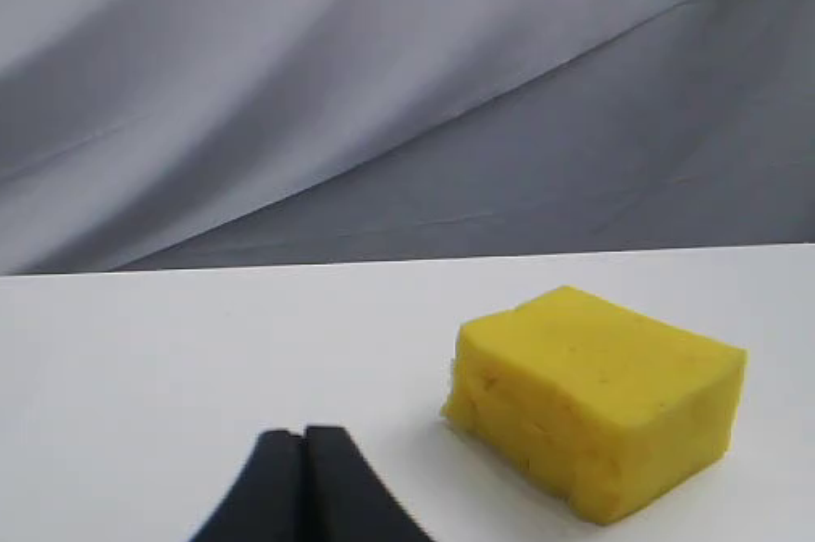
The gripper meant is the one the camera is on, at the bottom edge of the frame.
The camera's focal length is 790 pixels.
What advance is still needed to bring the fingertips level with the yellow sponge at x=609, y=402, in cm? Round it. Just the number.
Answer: 24
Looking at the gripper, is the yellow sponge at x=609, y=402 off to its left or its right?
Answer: right
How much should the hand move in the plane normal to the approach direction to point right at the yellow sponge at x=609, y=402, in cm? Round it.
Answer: 15 to the right, 10 down
